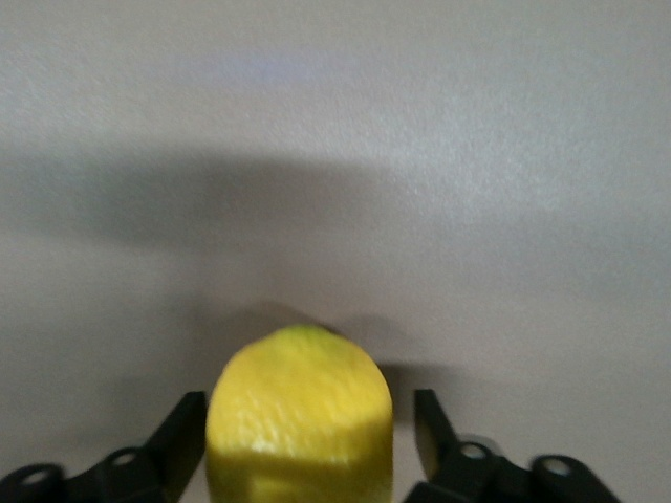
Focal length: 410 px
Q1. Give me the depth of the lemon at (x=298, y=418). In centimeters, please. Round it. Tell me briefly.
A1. Depth: 11 cm.

